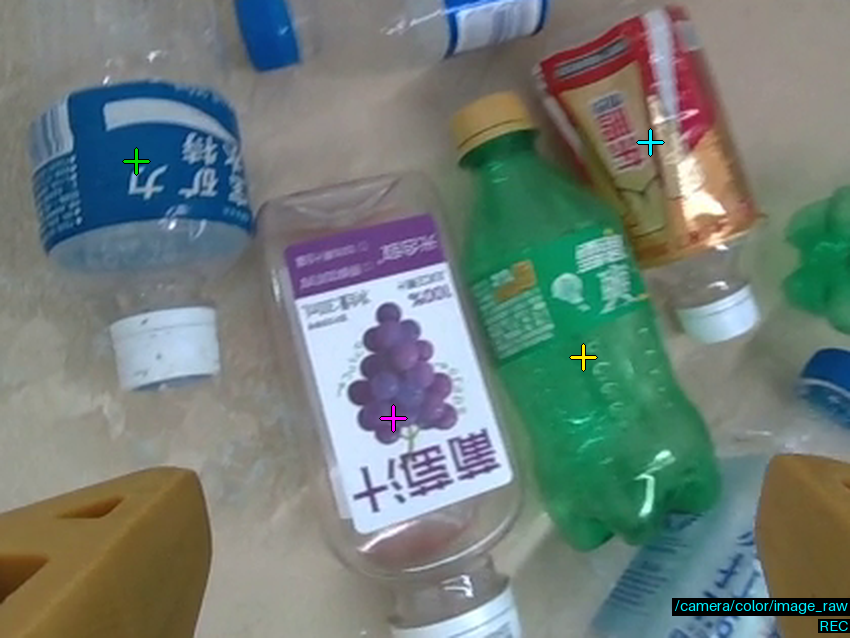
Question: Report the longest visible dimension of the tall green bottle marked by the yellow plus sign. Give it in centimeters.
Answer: 15.9 cm

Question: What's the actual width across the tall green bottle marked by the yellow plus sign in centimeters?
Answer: 5.5 cm

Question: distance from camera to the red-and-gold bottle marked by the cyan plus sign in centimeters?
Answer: 28.6 cm

